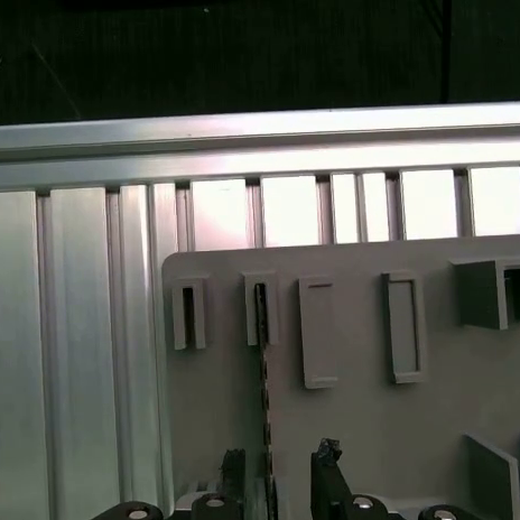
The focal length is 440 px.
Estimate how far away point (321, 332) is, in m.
0.233
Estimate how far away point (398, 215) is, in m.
0.252
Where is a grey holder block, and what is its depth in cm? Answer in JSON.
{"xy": [503, 291], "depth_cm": 20.5}
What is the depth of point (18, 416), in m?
0.244
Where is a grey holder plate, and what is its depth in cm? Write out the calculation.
Position in the image: (378, 369)
Endpoints: (369, 243), (382, 495)
Size in pixels = √((382 − 369)² + (495 − 243)²) = 252 px
True size ≈ 13.7 cm
Depth = focal length × true size ÷ size in pixels = 440 × 13.7 ÷ 252 = 23.9 cm
